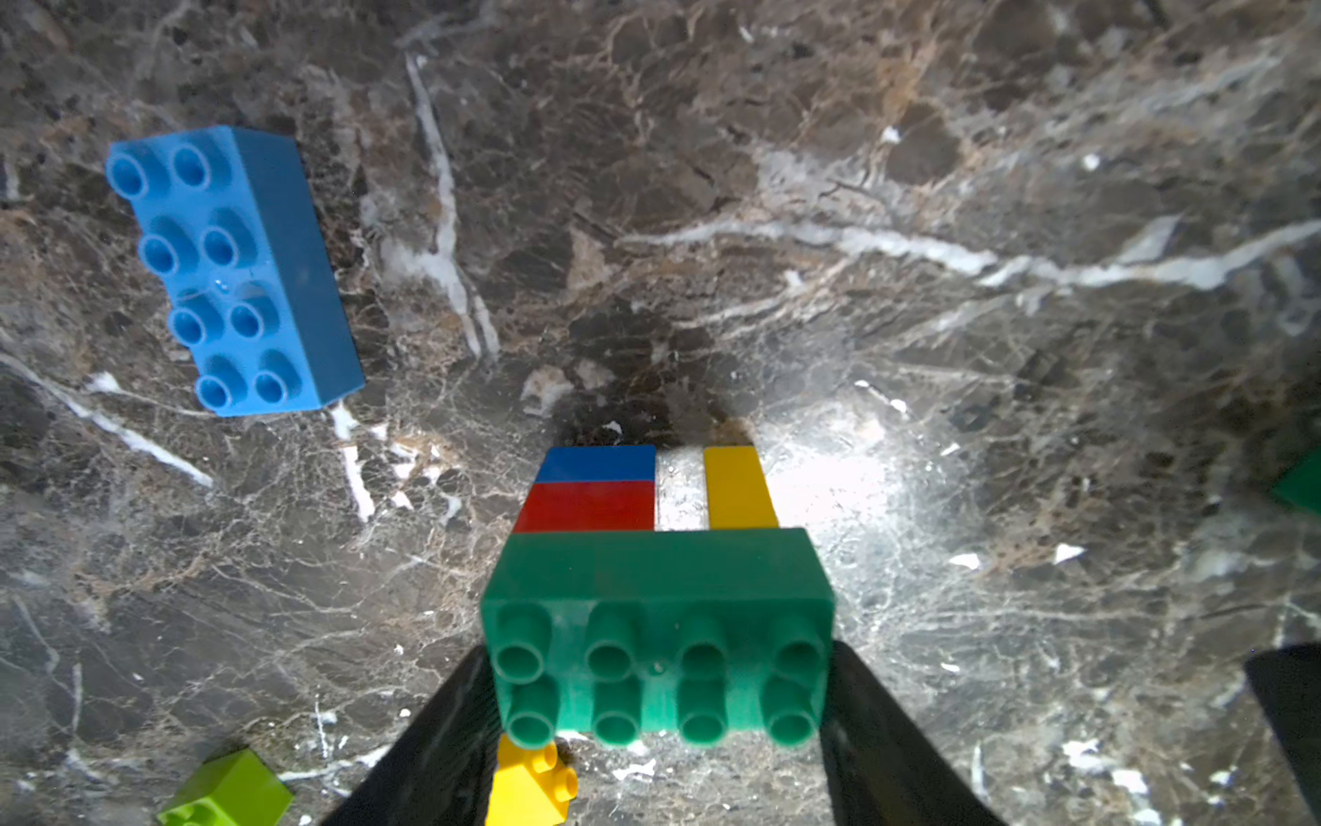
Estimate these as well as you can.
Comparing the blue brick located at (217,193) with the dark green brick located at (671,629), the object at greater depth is the blue brick.
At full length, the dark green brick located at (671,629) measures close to 60 millimetres.
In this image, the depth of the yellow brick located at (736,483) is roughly 120 millimetres.
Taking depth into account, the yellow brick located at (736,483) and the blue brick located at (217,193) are 139 millimetres apart.
